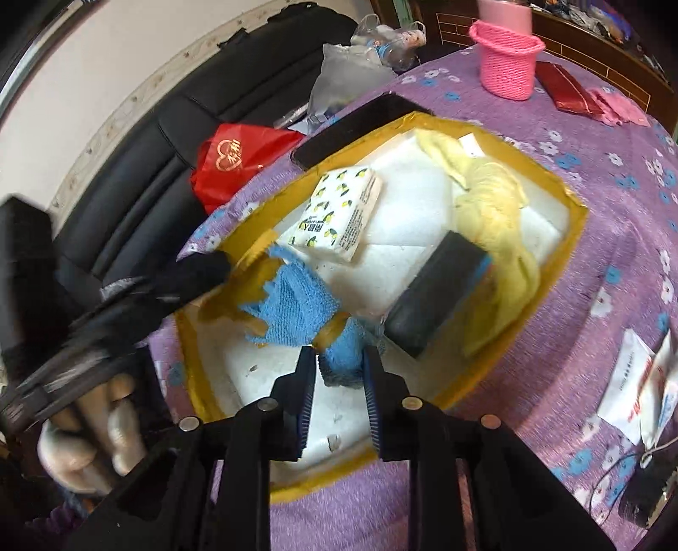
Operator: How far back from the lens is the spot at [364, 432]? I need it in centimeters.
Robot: Its depth is about 14.7 centimeters.
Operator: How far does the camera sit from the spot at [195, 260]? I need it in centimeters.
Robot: It's roughly 11.3 centimeters from the lens.
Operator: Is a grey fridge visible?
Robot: No.
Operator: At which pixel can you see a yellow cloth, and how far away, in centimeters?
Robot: [495, 198], 13.9 centimeters
